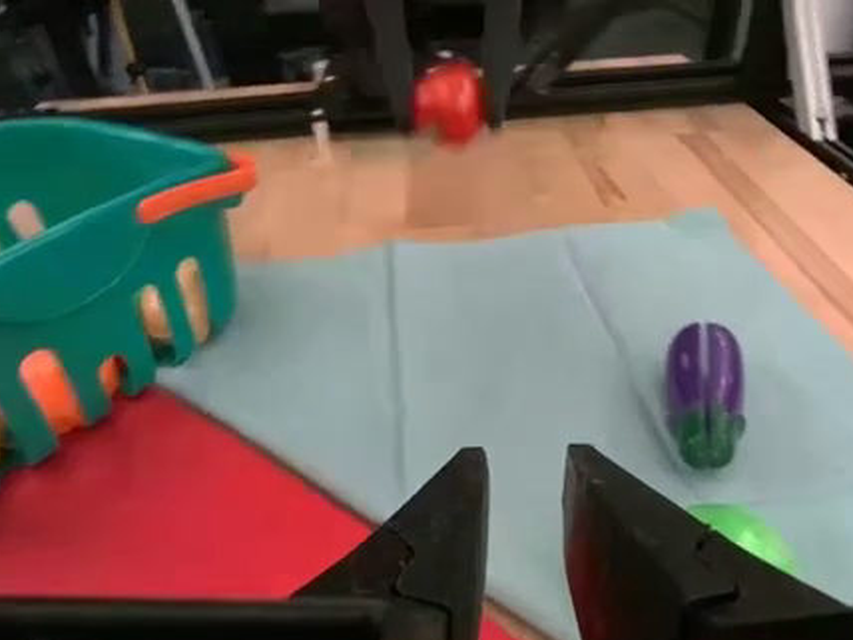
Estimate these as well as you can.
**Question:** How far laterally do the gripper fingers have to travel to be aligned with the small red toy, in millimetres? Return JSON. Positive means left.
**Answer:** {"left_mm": 17}

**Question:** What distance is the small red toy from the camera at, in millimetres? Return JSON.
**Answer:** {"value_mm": 197}

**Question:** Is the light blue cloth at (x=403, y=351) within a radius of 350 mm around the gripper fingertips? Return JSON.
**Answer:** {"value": true}

